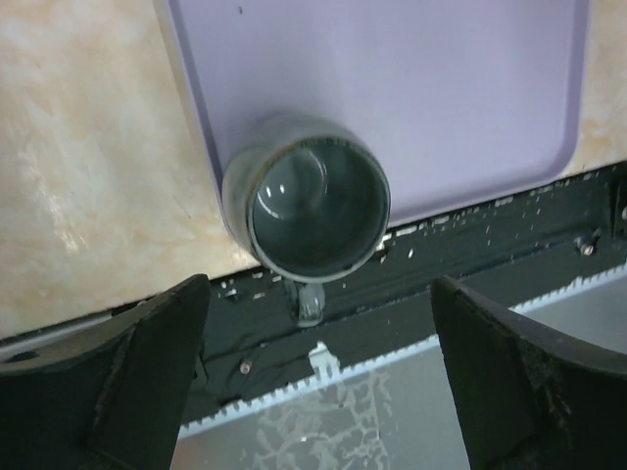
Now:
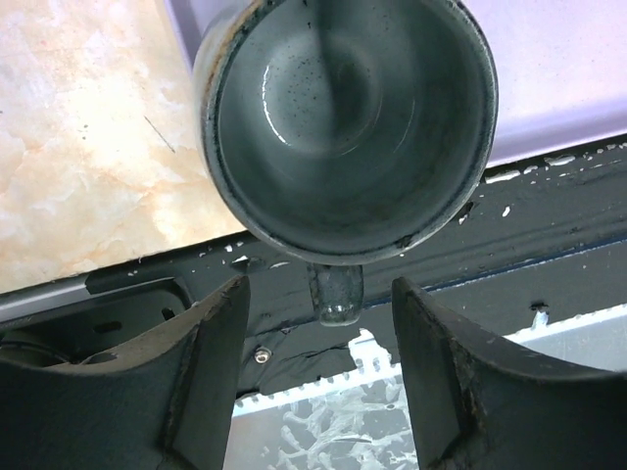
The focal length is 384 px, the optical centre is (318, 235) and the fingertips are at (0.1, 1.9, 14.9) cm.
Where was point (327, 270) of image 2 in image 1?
[303, 287]
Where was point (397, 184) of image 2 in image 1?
[340, 237]
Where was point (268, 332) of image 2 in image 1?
[250, 348]
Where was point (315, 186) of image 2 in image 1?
[289, 239]
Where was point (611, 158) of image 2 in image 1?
[470, 218]
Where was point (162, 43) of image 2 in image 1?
[190, 150]
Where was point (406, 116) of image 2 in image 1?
[343, 196]
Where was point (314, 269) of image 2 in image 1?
[297, 289]
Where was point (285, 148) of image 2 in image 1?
[270, 216]
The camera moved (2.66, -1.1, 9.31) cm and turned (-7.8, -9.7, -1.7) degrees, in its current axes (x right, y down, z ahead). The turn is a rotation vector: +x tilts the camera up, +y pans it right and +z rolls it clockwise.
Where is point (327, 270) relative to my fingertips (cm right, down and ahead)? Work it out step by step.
Match in image 1: (303, 287)
Lens distortion: small
With the camera's turn undone = (303, 287) rotated by (7.8, 9.7, 1.7) degrees = (367, 235)
Parallax in x = 367 - 327 = 40 px
Pixels from centre = 367 - 318 = 49 px
Depth = (focal length * move right - pixels from centre * move ahead) / parallax = (384 * 2.66 - 49 * 9.31) / 40 = (1021.44 - 456.19) / 40 = 565.25 / 40 = 14.1 cm
Right of the camera = (x - centre x) * depth / focal length = (327 - 318) * 14.1 / 384 = 0.3 cm
Down from the camera = (y - centre y) * depth / focal length = (270 - 235) * 14.1 / 384 = 1.3 cm
From the fingertips = (right, down, depth) - fingertips = (0.3, 1.3, 14.1) - (0.1, 1.9, 14.9) = (0.2, -0.6, -0.8) cm
Between the fingers? maybe
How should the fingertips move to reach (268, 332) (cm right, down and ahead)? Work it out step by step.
Match in image 1: (250, 348)
Lens distortion: small
With the camera's turn undone = (250, 348) rotated by (7.8, 9.7, 1.7) degrees = (314, 291)
Parallax in x = 314 - 268 = 46 px
Pixels from centre = 314 - 318 = -4 px
Depth = (focal length * move right - pixels from centre * move ahead) / parallax = (384 * 2.66 - (-4) * 9.31) / 46 = (1021.44 - (-37.24)) / 46 = 1058.68 / 46 = 23.0 cm
Right of the camera = (x - centre x) * depth / focal length = (268 - 318) * 23.0 / 384 = -3.0 cm
Down from the camera = (y - centre y) * depth / focal length = (332 - 235) * 23.0 / 384 = 5.8 cm
From the fingertips = (right, down, depth) - fingertips = (-3.0, 5.8, 23.0) - (0.1, 1.9, 14.9) = (-3.1, 3.9, 8.1) cm
Between the fingers? no
